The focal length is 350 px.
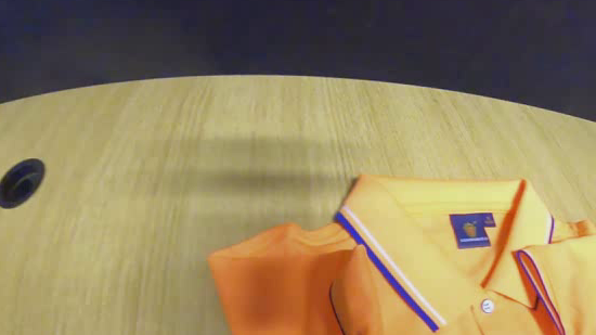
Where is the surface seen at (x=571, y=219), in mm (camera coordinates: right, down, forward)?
(241, 43, 235)

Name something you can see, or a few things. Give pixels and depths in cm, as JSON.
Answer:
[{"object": "orange polo shirt", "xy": [501, 316], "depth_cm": 16.7}, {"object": "wooden table", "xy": [111, 207], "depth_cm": 22.0}]

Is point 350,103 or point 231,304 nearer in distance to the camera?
point 231,304

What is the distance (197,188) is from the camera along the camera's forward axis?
0.772ft

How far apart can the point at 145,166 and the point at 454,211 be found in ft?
0.752

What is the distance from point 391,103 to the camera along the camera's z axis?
12.64 inches

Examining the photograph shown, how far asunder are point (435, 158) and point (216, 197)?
176mm

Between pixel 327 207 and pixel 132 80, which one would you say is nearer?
pixel 327 207

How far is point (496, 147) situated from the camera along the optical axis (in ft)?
0.957

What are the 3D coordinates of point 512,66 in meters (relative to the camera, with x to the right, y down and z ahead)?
(0.226, -0.139, 0.318)

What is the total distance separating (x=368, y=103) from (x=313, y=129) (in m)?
0.070

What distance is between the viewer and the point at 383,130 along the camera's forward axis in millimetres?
291

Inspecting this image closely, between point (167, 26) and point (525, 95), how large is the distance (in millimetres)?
402

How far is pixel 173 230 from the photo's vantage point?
0.210 meters

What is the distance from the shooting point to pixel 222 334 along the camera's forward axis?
165 mm

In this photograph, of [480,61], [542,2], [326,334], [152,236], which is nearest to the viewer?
[326,334]

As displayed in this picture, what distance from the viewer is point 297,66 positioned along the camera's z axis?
13.30 inches

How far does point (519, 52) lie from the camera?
11.81 inches
